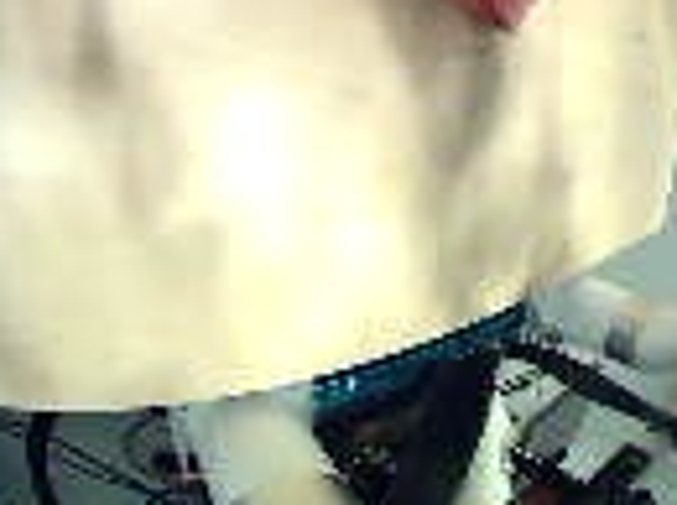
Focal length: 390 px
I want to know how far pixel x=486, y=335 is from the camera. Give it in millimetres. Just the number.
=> 537
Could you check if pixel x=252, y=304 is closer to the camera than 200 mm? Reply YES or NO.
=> NO.
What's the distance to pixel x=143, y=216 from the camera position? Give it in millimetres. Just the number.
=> 231
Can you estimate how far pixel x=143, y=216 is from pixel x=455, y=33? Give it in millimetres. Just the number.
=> 259
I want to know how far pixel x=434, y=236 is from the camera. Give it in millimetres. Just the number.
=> 346
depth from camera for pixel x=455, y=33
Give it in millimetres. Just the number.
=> 265
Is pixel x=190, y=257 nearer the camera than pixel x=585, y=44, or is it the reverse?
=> pixel x=190, y=257
